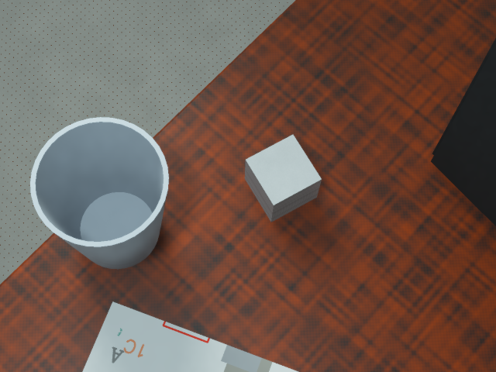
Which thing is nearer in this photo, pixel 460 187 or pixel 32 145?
pixel 460 187

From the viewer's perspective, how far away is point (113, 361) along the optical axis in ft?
1.920

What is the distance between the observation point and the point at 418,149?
2.179 ft

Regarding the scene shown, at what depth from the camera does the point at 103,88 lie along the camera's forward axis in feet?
5.463

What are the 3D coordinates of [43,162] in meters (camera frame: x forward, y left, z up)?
(0.556, 0.122, 0.014)

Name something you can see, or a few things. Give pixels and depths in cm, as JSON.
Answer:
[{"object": "block", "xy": [282, 177], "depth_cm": 61.6}]

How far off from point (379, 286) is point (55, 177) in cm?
22.6

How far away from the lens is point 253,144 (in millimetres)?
663

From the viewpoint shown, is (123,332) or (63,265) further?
(63,265)

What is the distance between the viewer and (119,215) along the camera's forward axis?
2.098 ft

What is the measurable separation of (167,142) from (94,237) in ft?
0.282

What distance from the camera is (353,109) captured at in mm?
674

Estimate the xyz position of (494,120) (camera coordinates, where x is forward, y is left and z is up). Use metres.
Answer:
(0.552, -0.146, 0.039)

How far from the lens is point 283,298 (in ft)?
2.054

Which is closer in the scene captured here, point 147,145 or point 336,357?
point 147,145

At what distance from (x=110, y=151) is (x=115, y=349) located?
125 mm

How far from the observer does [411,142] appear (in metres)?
0.666

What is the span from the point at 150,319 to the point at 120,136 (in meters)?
0.119
